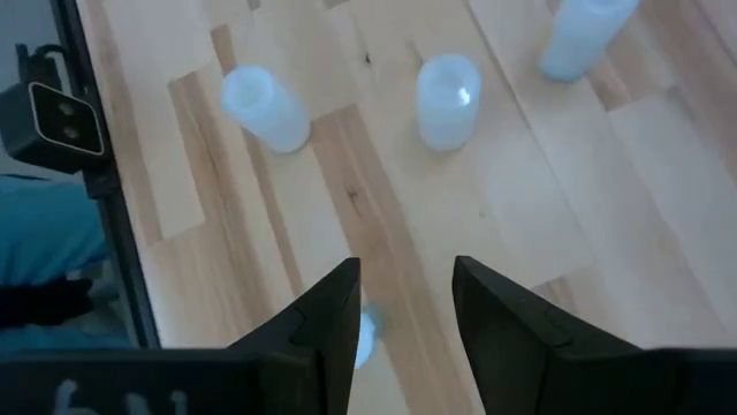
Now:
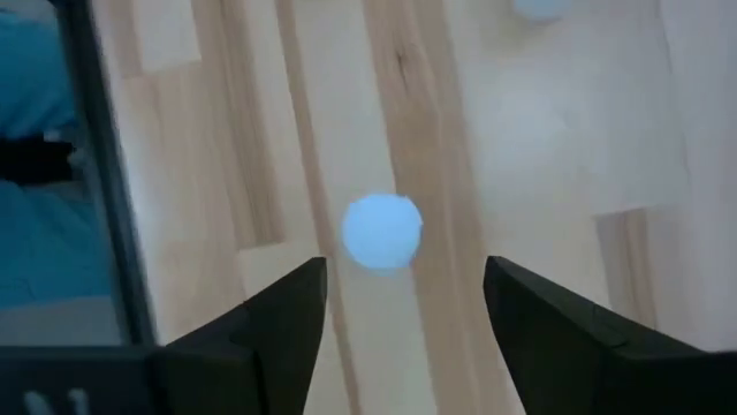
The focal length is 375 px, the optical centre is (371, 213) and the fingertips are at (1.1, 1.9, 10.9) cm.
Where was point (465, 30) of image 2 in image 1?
[396, 166]
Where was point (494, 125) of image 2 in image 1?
[432, 229]
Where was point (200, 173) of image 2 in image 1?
[213, 309]
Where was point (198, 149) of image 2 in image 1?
[210, 290]
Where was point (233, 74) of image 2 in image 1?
[230, 228]
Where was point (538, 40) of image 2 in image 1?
[452, 164]
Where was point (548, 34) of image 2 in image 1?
[459, 158]
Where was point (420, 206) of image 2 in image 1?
[383, 313]
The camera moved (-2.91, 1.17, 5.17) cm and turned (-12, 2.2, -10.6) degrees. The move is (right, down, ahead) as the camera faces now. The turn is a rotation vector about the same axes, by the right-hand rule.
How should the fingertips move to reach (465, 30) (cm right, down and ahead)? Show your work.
Match in image 1: (396, 166)
Lens distortion: small
With the camera's turn undone = (396, 166) rotated by (12, -2.2, 10.6) degrees = (399, 88)
Shift in x = 399 - 465 = -66 px
Pixels from centre = 399 - 371 = 28 px
Depth = (focal length * move right - pixels from centre * move ahead) / shift = (375 * (-2.91) - 28 * 5.17) / (-66) = (-1091.25 - 144.76) / (-66) = -1236.01 / (-66) = 18.7 cm
Right of the camera = (x - centre x) * depth / focal length = (465 - 371) * 18.7 / 375 = 4.7 cm
Down from the camera = (y - centre y) * depth / focal length = (30 - 213) * 18.7 / 375 = -9.1 cm
Offset = (right, down, depth) - fingertips = (4.7, -9.1, 18.7) - (1.1, 1.9, 10.9) = (3.6, -11.0, 7.8) cm
Between the fingers? no
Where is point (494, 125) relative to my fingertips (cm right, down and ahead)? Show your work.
Match in image 1: (432, 229)
Lens distortion: small
With the camera's turn undone = (432, 229) rotated by (12, -2.2, 10.6) degrees = (421, 160)
Shift in x = 421 - 494 = -73 px
Pixels from centre = 421 - 371 = 50 px
Depth = (focal length * move right - pixels from centre * move ahead) / shift = (375 * (-2.91) - 50 * 5.17) / (-73) = (-1091.25 - 258.5) / (-73) = -1349.75 / (-73) = 18.5 cm
Right of the camera = (x - centre x) * depth / focal length = (494 - 371) * 18.5 / 375 = 6.1 cm
Down from the camera = (y - centre y) * depth / focal length = (125 - 213) * 18.5 / 375 = -4.3 cm
Offset = (right, down, depth) - fingertips = (6.1, -4.3, 18.5) - (1.1, 1.9, 10.9) = (5.0, -6.2, 7.6) cm
Between the fingers? no
